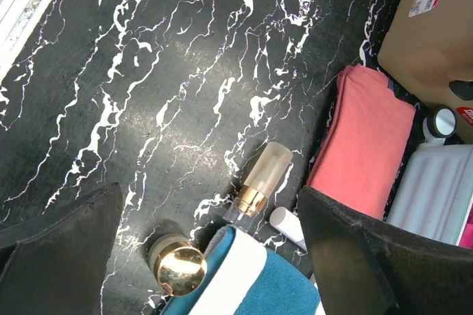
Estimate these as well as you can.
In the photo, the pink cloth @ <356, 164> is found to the right of the gripper.
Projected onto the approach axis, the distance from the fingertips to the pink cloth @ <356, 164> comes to 19 cm.
